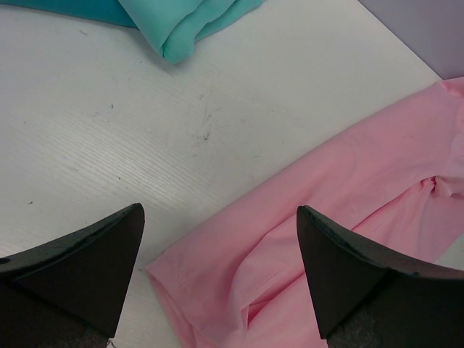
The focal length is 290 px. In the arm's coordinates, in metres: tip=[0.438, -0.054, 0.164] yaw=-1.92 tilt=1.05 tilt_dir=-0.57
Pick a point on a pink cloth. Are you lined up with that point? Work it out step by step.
Pink cloth: at (387, 177)
Going straight down, the gripper lands at: (174, 210)
Error right in the picture ≈ 0.279 m
Error up in the picture ≈ 0.046 m
Picture right, in the arm's axes = (cos(yaw), sin(yaw)) = (cos(-1.92), sin(-1.92)) = (-0.342, -0.940)
Picture up, in the arm's axes = (-sin(yaw), cos(yaw)) = (0.940, -0.342)
Move = error right × picture right + error up × picture up = 0.279 × (-0.342, -0.940) + 0.046 × (0.940, -0.342) = (-0.052, -0.278) m
Goal = tip + move = (0.438, -0.054) + (-0.052, -0.278) = (0.386, -0.332) m
Length of the move = √((-0.052)² + (-0.278)²) = 0.283 m
Lined up (within 0.02 m)? 0.283 ≥ 0.02, so no
